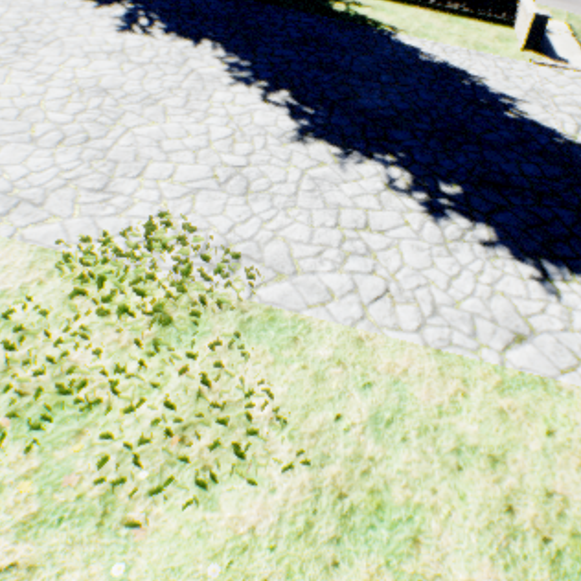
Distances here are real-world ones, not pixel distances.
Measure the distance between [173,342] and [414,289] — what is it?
2579mm

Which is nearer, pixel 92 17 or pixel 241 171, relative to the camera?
pixel 241 171

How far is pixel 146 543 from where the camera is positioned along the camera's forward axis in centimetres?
418

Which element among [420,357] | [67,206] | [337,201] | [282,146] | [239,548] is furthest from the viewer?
[282,146]

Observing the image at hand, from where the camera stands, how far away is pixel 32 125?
25.3 feet

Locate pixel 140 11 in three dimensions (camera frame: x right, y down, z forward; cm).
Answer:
(-315, -587, 1166)

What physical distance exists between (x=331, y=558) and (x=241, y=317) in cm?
222

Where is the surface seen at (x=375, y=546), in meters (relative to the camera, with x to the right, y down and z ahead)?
(0.60, 1.68, 4.35)

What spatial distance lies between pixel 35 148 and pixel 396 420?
545 centimetres

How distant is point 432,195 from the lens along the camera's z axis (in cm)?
782

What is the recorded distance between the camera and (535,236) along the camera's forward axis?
744 cm

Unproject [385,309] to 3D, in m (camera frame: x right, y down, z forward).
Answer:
(0.97, 0.15, 6.06)

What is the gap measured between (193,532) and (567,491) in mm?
2844

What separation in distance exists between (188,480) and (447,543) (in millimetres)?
1861

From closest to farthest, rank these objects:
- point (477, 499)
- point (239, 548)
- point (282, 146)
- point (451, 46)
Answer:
point (239, 548) < point (477, 499) < point (282, 146) < point (451, 46)

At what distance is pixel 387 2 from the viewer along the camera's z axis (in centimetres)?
1515

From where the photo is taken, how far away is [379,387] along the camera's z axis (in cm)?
534

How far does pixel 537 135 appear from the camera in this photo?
9839 mm

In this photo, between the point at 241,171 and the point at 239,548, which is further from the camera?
the point at 241,171

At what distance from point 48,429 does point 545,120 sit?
963 cm

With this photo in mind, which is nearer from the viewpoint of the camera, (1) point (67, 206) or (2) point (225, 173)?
(1) point (67, 206)

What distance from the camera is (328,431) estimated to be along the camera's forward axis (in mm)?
4950

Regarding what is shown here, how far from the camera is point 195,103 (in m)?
8.87
